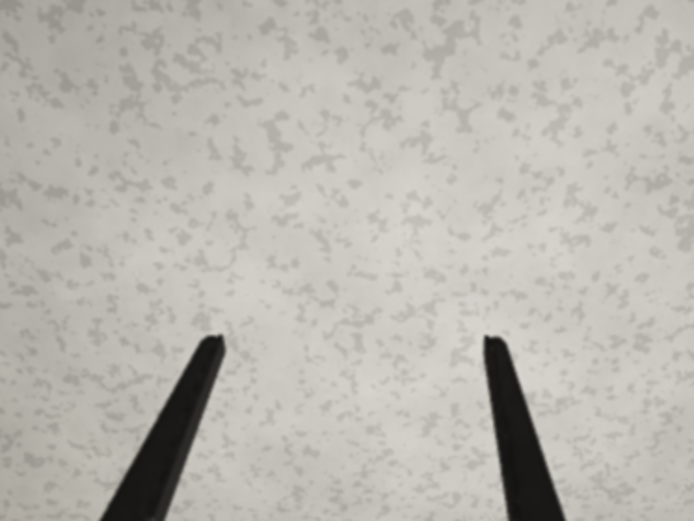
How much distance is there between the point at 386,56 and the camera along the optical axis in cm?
30.6

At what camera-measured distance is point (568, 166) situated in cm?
33.5

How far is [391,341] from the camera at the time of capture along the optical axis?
408mm

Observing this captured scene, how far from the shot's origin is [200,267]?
38.1 centimetres

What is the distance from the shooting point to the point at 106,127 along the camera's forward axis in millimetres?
334

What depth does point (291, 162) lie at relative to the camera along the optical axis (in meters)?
0.34

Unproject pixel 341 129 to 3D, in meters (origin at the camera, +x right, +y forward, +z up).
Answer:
(-0.002, 0.329, 0.069)

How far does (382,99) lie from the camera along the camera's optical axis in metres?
0.32

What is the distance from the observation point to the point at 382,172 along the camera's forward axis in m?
0.34

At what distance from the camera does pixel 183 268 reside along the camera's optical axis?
38.2 cm
